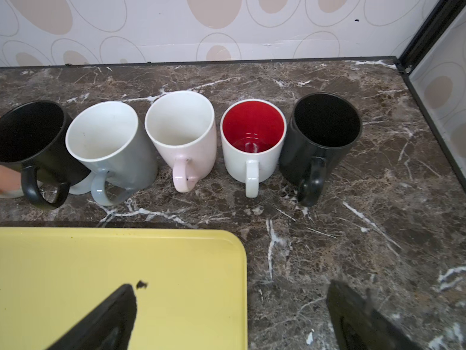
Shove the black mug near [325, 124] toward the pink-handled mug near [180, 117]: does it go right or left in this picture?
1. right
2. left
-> 2
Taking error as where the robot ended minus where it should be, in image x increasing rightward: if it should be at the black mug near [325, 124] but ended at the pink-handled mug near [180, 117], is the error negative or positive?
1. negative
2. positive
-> 1
